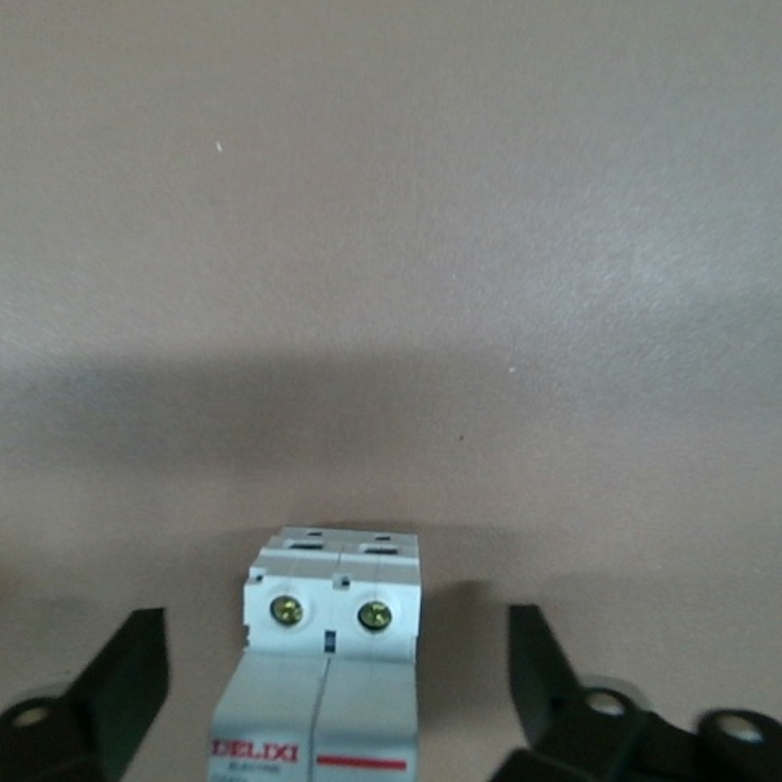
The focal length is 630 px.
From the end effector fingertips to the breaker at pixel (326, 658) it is 3.3 cm.
